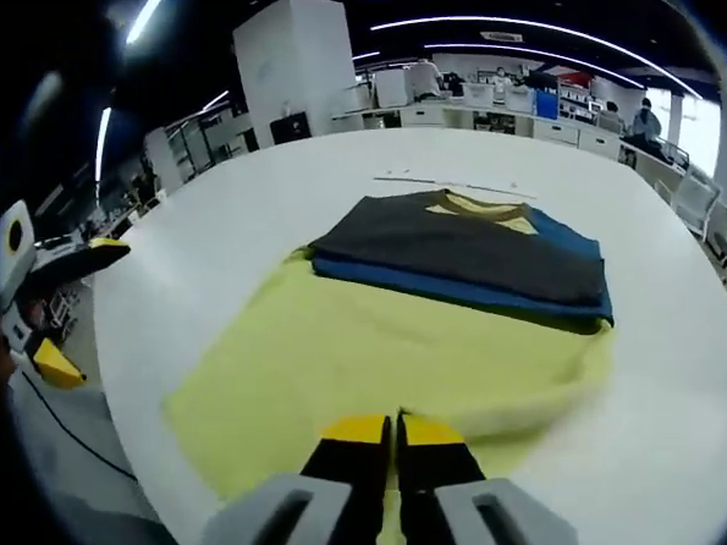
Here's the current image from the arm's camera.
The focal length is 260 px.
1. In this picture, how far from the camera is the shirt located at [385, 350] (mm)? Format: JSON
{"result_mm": 181}
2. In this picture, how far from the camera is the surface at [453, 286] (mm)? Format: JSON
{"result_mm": 213}
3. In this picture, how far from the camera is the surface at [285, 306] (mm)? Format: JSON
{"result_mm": 239}
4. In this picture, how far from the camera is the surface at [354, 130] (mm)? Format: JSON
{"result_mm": 2808}
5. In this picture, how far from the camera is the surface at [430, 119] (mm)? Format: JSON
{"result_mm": 1914}
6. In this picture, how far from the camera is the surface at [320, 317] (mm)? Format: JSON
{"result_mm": 219}
